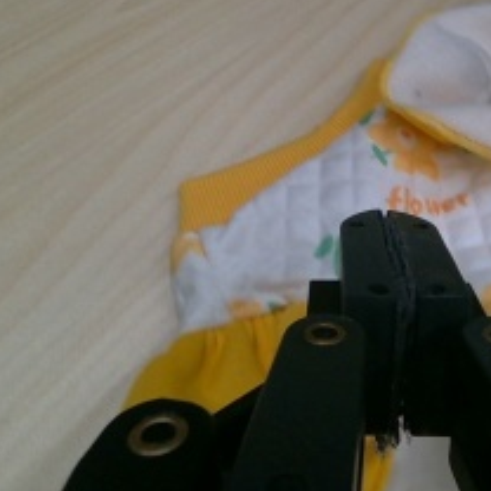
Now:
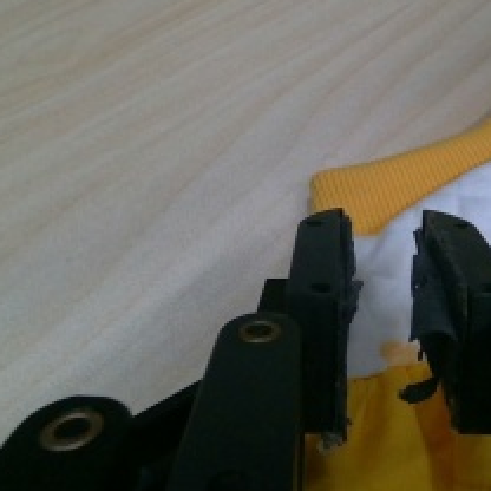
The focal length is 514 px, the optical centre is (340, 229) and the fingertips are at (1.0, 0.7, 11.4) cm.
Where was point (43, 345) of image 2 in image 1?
out of view
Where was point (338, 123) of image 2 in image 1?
[204, 142]
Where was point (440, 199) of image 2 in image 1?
[273, 190]
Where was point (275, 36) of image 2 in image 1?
[150, 77]
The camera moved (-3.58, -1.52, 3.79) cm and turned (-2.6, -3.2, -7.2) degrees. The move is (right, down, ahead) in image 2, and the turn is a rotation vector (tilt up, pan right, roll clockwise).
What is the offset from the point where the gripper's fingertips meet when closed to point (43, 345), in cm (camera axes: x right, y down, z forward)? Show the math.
Match in image 1: out of view, so can't triangulate
Depth ≈ 12.6 cm
Right of the camera = (x − centre x) × depth ÷ focal length = (43 − 340) × 12.6 ÷ 514 = -7.3 cm
Down from the camera = (y − centre y) × depth ÷ focal length = (345 − 229) × 12.6 ÷ 514 = 2.8 cm
From the fingertips = (right, down, depth) − fingertips = (-7.3, 2.8, 12.6) − (1.0, 0.7, 11.4) = (-8.3, 2.1, 1.2) cm
If I closed now, would that point be between the fingertips? no
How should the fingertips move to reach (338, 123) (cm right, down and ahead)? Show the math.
Match in image 1: (204, 142)
Lens distortion: small
Without the rotation = (204, 142) rotated by (2.6, 3.2, 7.2) degrees = (246, 105)
Disparity in x = 246 − 338 = -92 px
Pixels from centre = 246 − 340 = -94 px
Depth = (focal length × move right − pixels from centre × move ahead) ÷ disparity = (514 × (-3.58) − (-94) × 3.79) ÷ (-92) = (-1840.12 − (-356.26)) ÷ (-92) = -1483.86 ÷ (-92) = 16.1 cm
Right of the camera = (x − centre x) × depth ÷ focal length = (338 − 340) × 16.1 ÷ 514 = -0.1 cm
Down from the camera = (y − centre y) × depth ÷ focal length = (123 − 229) × 16.1 ÷ 514 = -3.3 cm
From the fingertips = (right, down, depth) − fingertips = (-0.1, -3.3, 16.1) − (1.0, 0.7, 11.4) = (-1.1, -4.0, 4.7) cm
If I closed now, would that point be between the fingertips? no
